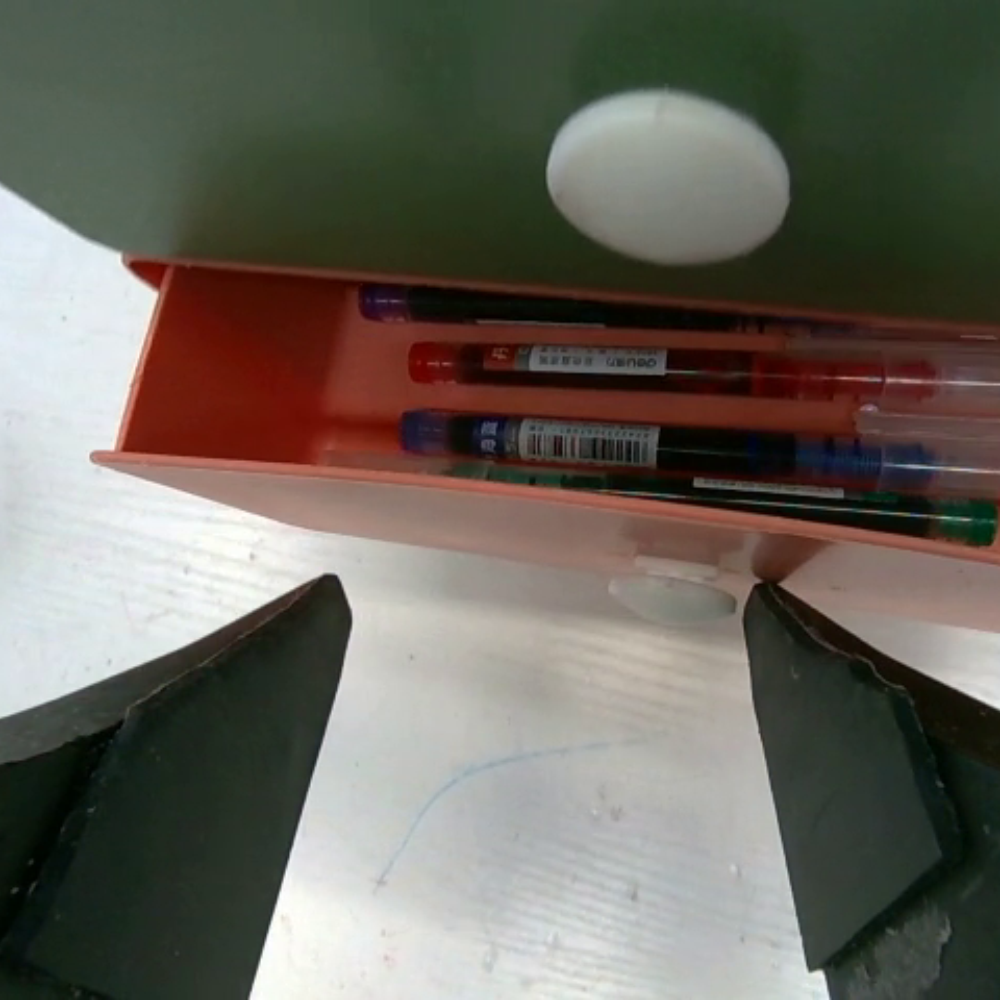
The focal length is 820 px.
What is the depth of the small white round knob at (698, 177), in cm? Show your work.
Physical span ~ 2.1 cm
Edge pixels: (546, 177), (788, 177)
Span in the image = 788 - 546 = 242 px
Distance from the camera = focal length * physical span / span in the image = 820 * 2.1 / 242 = 7.1 cm
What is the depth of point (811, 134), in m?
0.069
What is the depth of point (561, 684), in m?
0.250
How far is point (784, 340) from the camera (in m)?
0.165
